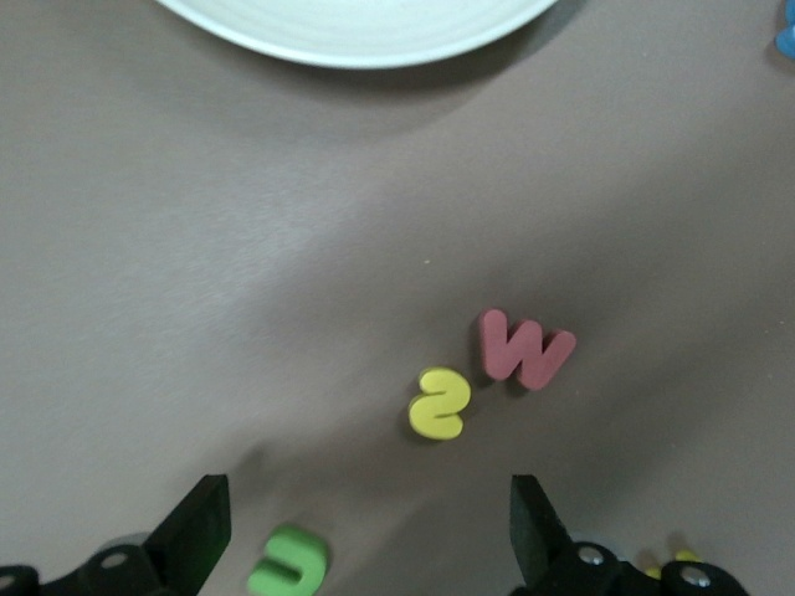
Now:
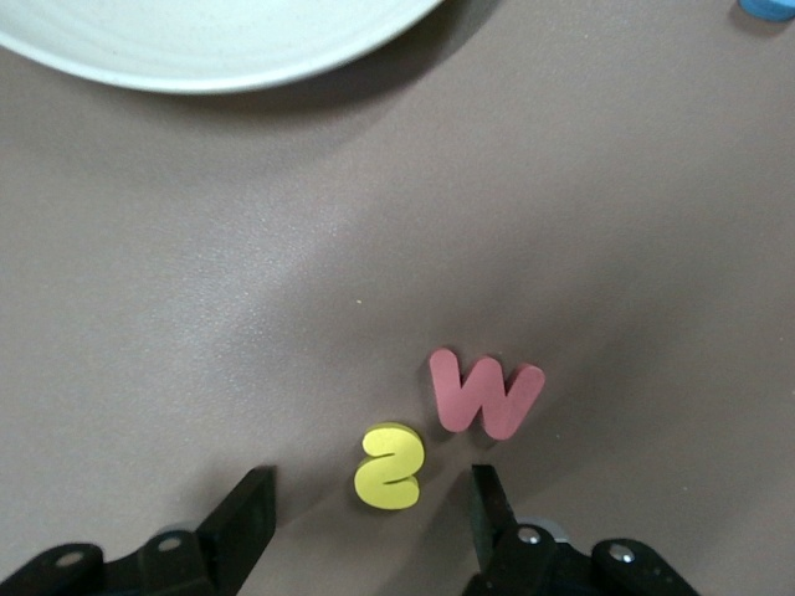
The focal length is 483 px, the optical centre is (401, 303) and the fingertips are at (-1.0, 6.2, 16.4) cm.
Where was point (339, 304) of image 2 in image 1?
[408, 263]
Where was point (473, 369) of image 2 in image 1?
[518, 329]
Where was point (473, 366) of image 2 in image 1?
[518, 327]
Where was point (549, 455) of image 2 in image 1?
[571, 407]
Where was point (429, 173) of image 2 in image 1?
[498, 157]
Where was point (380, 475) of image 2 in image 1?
[432, 409]
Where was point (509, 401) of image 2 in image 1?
[544, 359]
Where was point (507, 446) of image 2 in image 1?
[537, 396]
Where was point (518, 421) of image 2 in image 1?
[550, 376]
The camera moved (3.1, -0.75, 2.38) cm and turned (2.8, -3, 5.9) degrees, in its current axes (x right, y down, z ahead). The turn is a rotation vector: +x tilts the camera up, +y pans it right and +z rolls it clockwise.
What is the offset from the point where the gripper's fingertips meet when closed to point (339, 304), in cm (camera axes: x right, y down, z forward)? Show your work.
Same point in image 1: (408, 263)
Lens distortion: small
Without the rotation = (408, 263) rotated by (-2.8, 3, -5.9) degrees = (430, 285)
Shift in x = 430 - 339 = 91 px
Pixels from centre = 430 - 401 = 29 px
Depth = (focal length * move right - pixels from centre * move ahead) / shift = (483 * 3.1 - 29 * 2.38) / 91 = (1497.3 - 69.02) / 91 = 1428.28 / 91 = 15.7 cm
Right of the camera = (x - centre x) * depth / focal length = (339 - 401) * 15.7 / 483 = -2.0 cm
Down from the camera = (y - centre y) * depth / focal length = (304 - 303) * 15.7 / 483 = 0.0 cm
Offset = (right, down, depth) - fingertips = (-2.0, 0.0, 15.7) - (-1.0, 6.2, 16.4) = (-1.0, -6.2, -0.7) cm
Would the fingertips close on that exact spot? no
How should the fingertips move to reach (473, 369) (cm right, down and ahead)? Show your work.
Same point in image 1: (518, 329)
Lens distortion: small
Without the rotation = (518, 329) rotated by (-2.8, 3, -5.9) degrees = (549, 340)
Shift in x = 549 - 473 = 76 px
Pixels from centre = 549 - 401 = 148 px
Depth = (focal length * move right - pixels from centre * move ahead) / shift = (483 * 3.1 - 148 * 2.38) / 76 = (1497.3 - 352.24) / 76 = 1145.06 / 76 = 15.1 cm
Right of the camera = (x - centre x) * depth / focal length = (473 - 401) * 15.1 / 483 = 2.3 cm
Down from the camera = (y - centre y) * depth / focal length = (369 - 303) * 15.1 / 483 = 2.1 cm
Offset = (right, down, depth) - fingertips = (2.3, 2.1, 15.1) - (-1.0, 6.2, 16.4) = (3.3, -4.1, -1.3) cm
Would the fingertips close on that exact spot? no
